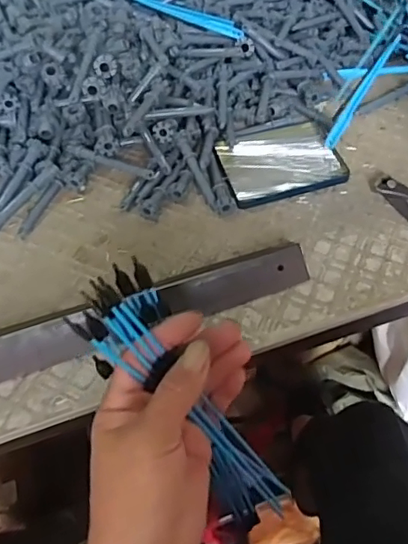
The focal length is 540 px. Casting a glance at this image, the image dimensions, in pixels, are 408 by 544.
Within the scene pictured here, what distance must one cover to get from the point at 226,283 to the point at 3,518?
2.253ft

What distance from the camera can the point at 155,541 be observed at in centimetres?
28.6

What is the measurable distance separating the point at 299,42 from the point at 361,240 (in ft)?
0.989

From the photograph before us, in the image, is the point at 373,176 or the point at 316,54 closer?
the point at 373,176

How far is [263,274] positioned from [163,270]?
94 mm

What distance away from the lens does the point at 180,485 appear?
296 mm

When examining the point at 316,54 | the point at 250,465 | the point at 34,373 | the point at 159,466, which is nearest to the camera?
the point at 159,466

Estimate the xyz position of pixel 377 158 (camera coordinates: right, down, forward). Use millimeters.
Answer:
(196, -128, 576)

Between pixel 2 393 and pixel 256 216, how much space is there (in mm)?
265

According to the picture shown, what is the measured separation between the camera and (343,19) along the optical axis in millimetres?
668

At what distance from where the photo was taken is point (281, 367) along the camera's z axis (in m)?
1.090

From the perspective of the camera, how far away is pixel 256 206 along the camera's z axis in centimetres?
53.9

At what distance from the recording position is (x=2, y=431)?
0.435m

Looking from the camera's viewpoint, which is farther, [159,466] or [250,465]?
[250,465]

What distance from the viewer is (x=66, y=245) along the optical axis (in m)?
0.530

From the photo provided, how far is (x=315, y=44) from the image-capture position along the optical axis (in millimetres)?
654

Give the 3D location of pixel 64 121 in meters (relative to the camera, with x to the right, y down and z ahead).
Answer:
(-0.149, -0.164, 0.589)

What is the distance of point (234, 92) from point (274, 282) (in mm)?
263

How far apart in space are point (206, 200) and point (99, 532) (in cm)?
32.8

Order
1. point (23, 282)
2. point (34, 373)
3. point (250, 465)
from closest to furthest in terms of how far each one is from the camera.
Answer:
point (250, 465) < point (34, 373) < point (23, 282)

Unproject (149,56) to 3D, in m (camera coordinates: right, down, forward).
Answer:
(-0.061, -0.243, 0.591)

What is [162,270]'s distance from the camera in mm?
505

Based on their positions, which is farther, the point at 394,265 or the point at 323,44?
the point at 323,44
